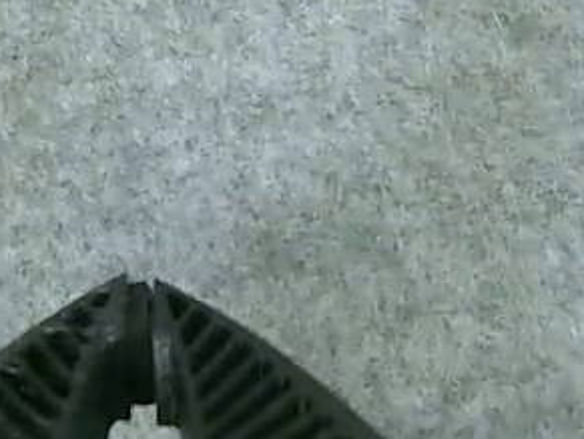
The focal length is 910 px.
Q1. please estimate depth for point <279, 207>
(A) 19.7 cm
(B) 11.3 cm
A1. A

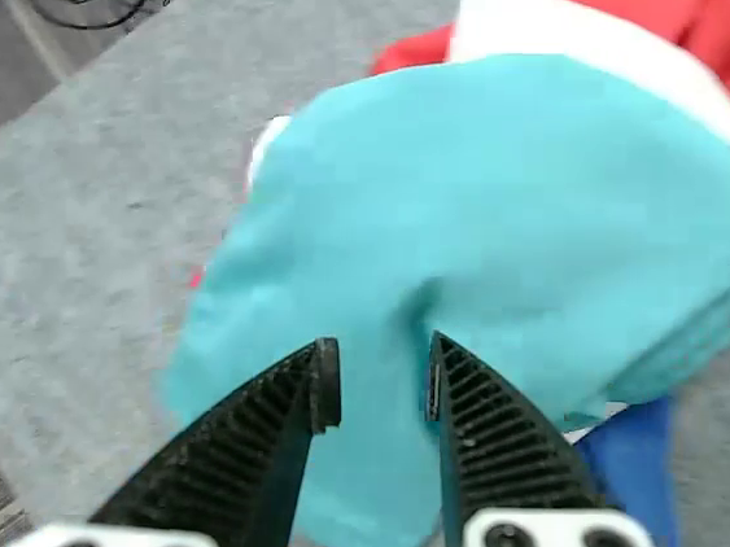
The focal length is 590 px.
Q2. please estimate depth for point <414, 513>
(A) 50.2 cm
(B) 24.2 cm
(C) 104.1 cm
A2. B

